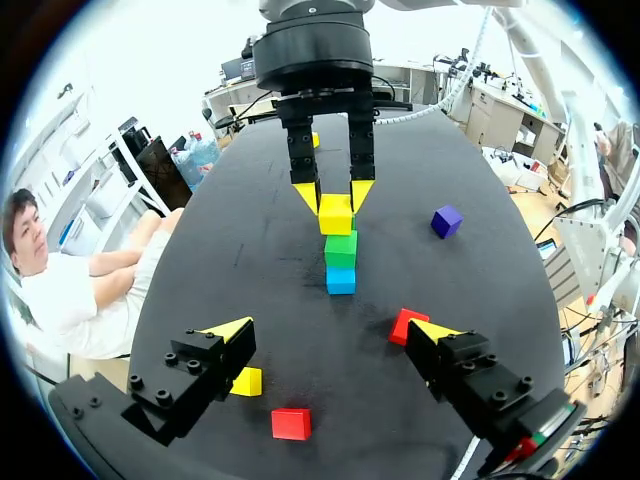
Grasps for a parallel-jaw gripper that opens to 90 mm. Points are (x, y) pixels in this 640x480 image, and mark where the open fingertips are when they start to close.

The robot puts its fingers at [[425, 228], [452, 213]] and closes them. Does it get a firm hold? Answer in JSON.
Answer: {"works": true}

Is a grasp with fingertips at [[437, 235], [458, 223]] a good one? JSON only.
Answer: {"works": true}

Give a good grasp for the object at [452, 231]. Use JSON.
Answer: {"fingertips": [[428, 239], [469, 227]]}

